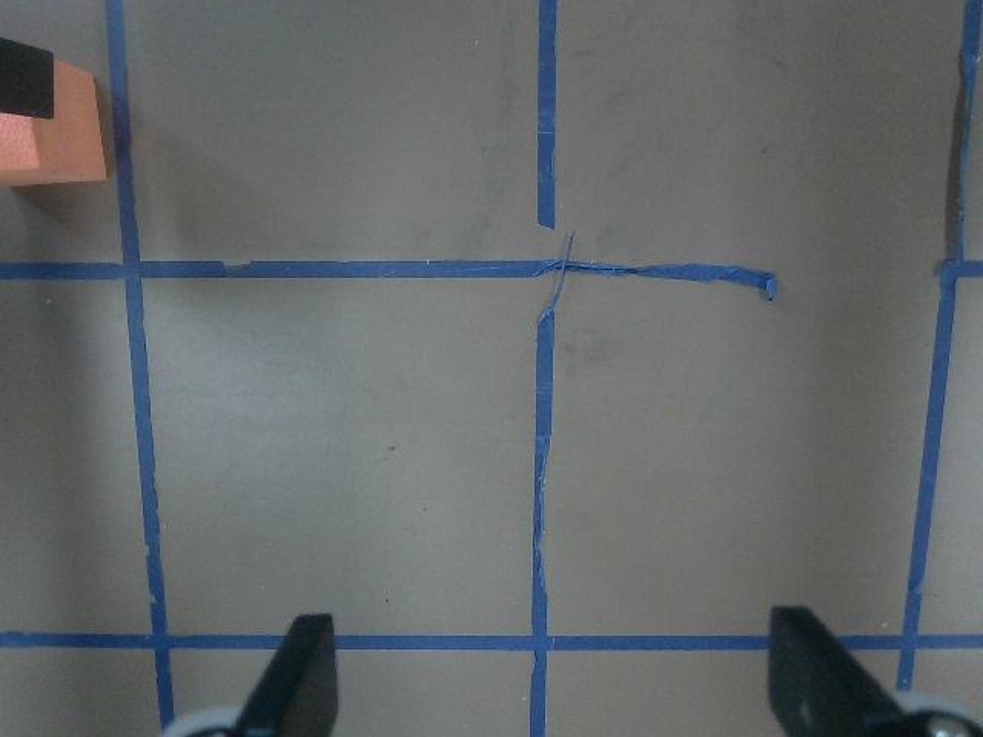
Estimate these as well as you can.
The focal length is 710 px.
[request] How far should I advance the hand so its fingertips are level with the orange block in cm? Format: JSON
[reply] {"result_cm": 22.6}
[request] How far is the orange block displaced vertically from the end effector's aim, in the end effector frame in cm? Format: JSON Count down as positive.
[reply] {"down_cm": -14.7}
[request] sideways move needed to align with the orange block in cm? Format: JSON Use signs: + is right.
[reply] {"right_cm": -23.9}
